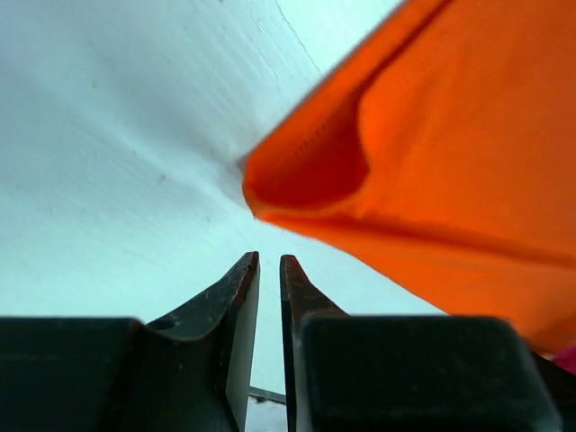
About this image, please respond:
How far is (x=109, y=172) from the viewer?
0.15m

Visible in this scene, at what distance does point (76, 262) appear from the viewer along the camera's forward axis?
0.19 m

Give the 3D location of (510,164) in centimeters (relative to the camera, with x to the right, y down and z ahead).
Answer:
(13.8, -3.3, 21.0)

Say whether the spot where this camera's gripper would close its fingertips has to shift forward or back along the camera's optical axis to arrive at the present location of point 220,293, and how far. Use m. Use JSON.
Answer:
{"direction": "back", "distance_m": 0.053}

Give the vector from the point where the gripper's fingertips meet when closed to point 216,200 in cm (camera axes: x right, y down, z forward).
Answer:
(-2.7, -2.6, 2.9)

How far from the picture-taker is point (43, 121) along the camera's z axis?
0.13 meters

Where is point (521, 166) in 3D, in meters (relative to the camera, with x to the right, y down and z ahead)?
(0.147, -0.033, 0.214)

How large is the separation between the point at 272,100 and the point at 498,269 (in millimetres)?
257

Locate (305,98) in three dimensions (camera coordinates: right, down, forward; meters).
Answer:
(0.010, -0.052, 0.151)

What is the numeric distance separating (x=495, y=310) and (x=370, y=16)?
34.1cm

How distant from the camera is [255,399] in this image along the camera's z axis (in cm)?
37.7

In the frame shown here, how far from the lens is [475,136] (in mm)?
187

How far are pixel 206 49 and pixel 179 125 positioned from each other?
0.03 metres

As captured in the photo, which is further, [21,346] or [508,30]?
[508,30]

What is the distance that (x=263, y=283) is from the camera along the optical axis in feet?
0.78

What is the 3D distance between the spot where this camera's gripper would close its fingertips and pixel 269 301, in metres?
0.12

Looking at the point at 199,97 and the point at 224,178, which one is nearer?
the point at 199,97

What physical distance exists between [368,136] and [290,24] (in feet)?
0.21

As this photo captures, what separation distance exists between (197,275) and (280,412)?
0.29 metres

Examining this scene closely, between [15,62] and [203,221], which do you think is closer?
[15,62]

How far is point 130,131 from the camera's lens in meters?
0.14

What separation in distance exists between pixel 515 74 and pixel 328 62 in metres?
0.09

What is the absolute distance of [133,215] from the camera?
173 mm

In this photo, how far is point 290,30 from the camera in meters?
0.13

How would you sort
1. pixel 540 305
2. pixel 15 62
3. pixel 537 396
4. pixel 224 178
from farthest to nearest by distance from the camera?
1. pixel 540 305
2. pixel 224 178
3. pixel 15 62
4. pixel 537 396

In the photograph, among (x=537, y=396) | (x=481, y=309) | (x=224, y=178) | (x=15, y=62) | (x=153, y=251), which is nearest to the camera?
(x=537, y=396)

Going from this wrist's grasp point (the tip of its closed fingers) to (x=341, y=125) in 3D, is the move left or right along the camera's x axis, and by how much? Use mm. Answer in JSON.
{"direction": "right", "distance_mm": 33}
